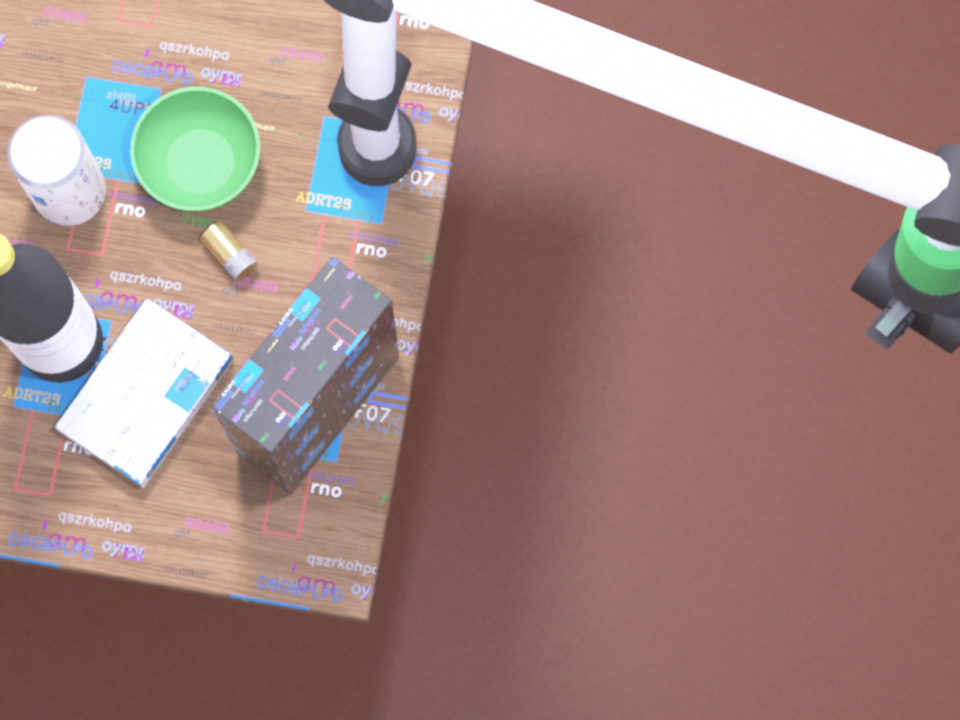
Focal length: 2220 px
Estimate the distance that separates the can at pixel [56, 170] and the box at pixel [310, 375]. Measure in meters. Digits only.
0.31
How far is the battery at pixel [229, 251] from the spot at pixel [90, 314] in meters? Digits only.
0.14
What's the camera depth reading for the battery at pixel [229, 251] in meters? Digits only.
1.97
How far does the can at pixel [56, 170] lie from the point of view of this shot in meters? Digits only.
1.88
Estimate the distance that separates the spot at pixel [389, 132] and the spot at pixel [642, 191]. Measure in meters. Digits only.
0.85
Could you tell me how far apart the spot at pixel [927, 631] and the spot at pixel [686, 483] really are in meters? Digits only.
0.33
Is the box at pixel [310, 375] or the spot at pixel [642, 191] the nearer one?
box at pixel [310, 375]
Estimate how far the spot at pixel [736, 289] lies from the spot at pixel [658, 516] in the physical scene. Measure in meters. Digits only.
0.30
